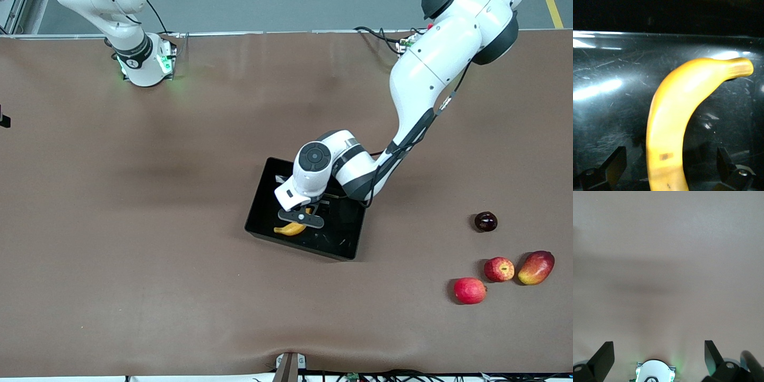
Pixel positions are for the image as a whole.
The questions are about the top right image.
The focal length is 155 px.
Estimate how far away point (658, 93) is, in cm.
12.9
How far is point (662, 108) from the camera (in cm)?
12.3
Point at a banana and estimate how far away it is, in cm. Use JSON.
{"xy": [684, 99], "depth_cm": 12.6}
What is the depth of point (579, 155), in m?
0.165
